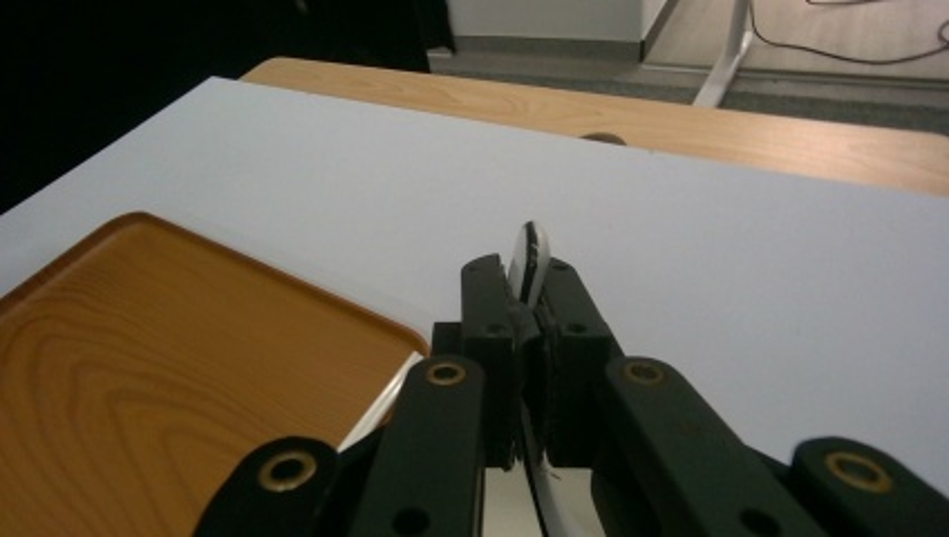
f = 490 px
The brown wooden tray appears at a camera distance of 33.0 cm.
